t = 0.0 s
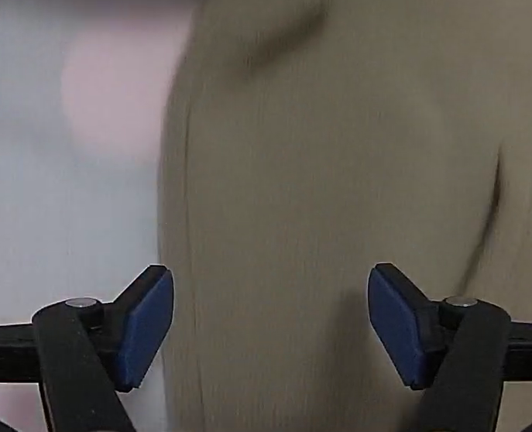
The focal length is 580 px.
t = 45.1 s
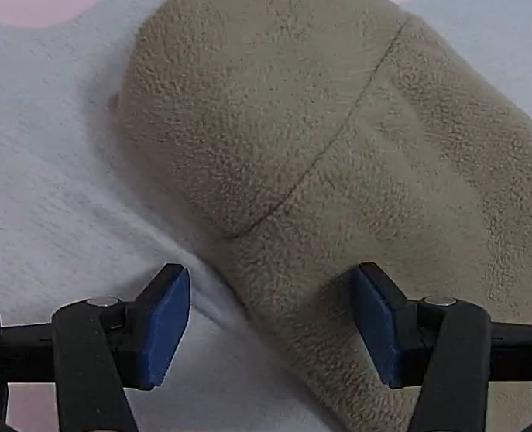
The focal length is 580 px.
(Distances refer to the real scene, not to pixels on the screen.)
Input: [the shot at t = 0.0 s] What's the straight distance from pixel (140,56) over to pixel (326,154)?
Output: Around 7.9 cm, point to point.
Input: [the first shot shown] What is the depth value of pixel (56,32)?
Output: About 20.3 cm from the camera.
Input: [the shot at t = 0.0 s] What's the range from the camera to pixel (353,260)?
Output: About 19.4 cm.
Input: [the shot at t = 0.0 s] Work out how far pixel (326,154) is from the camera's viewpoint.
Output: Roughly 19.9 cm.
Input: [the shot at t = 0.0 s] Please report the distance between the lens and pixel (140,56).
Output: Approximately 20.7 cm.
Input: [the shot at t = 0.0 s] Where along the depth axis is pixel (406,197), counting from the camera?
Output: Estimated at 19.8 cm.
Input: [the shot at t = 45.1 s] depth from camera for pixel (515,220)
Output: I'd estimate 18.9 cm.
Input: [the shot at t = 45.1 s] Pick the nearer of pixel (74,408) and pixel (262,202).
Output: Pixel (74,408) is closer.
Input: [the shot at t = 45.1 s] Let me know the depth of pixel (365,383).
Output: It's about 16.0 cm away.
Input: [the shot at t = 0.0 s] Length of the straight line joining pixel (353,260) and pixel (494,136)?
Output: Roughly 7.4 cm.
